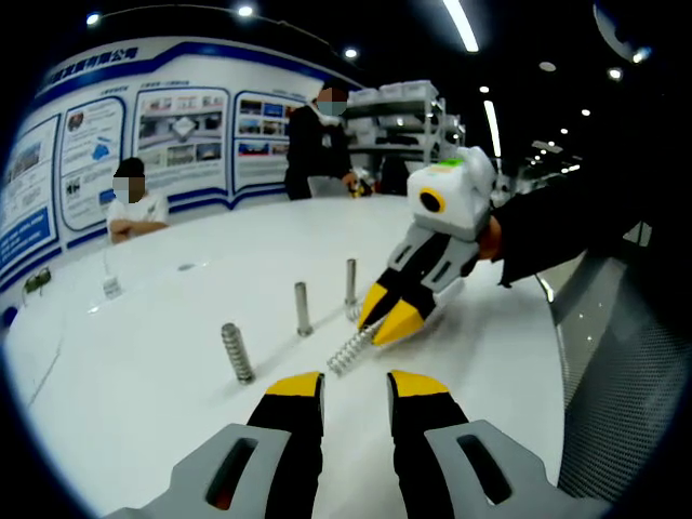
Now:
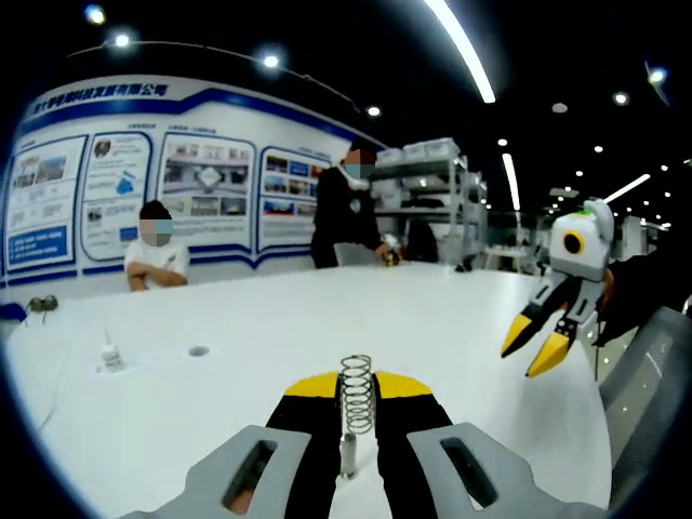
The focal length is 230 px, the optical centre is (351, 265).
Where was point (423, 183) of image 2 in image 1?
[400, 122]
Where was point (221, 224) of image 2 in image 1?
[197, 170]
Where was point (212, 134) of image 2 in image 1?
[185, 85]
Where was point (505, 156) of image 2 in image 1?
[487, 103]
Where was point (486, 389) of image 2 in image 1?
hidden
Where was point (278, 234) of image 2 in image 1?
[253, 173]
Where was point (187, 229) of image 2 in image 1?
[165, 180]
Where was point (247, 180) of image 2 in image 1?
[221, 124]
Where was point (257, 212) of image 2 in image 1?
[232, 154]
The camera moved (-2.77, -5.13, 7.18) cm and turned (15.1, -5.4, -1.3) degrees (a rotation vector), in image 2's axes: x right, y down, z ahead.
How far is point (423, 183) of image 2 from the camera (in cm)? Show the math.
In image 1: (400, 122)
Lens distortion: too large to triangulate
Depth: about 395.8 cm
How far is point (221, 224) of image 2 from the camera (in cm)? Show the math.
In image 1: (197, 170)
Lens distortion: too large to triangulate
Depth: about 181.6 cm
